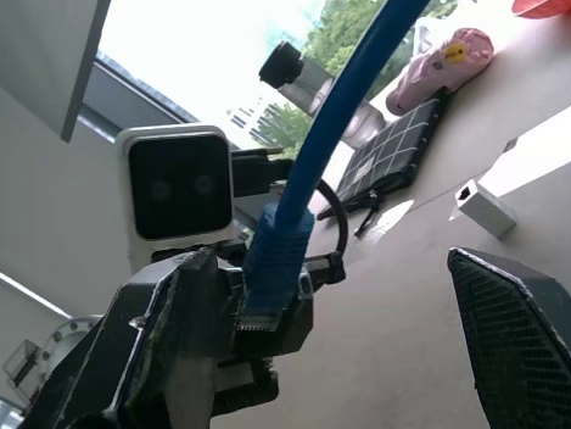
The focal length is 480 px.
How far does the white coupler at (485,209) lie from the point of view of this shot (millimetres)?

303 mm

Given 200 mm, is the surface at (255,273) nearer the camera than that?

Yes

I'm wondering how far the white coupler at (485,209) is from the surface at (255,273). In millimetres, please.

231 mm

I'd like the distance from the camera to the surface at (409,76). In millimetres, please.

588 mm

